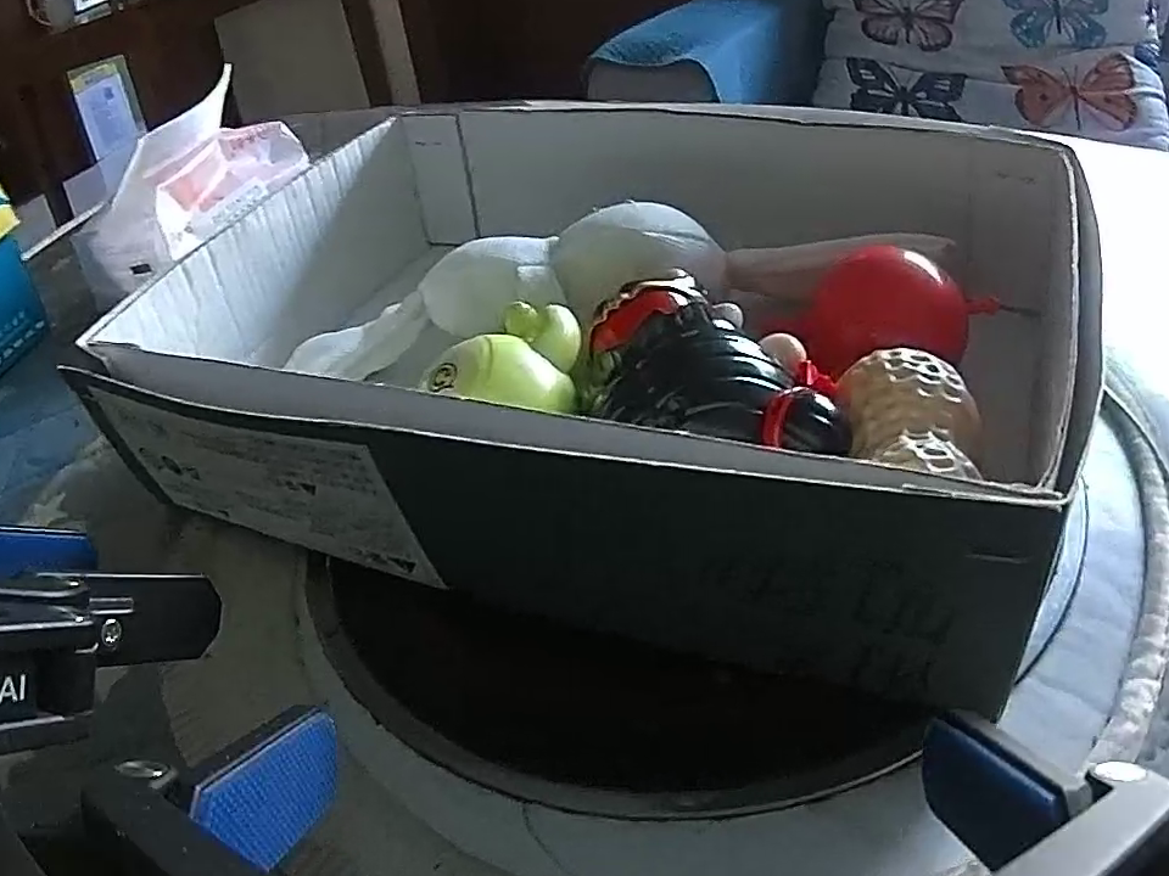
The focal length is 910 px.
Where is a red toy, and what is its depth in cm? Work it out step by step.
Position in the image: (883, 298)
Endpoints: (821, 281), (953, 362)
Size in the image = √((953 − 821)² + (362 − 281)²) = 155 px
Physical size ≈ 4.5 cm
Depth = focal length × physical size / size in the image = 910 × 4.5 / 155 = 26.4 cm
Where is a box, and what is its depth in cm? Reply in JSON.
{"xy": [856, 573], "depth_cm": 17.0}
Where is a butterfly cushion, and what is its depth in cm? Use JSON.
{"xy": [991, 12], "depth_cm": 124.0}
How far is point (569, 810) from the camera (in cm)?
19.1
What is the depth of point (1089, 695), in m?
0.192
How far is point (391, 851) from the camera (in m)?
0.186
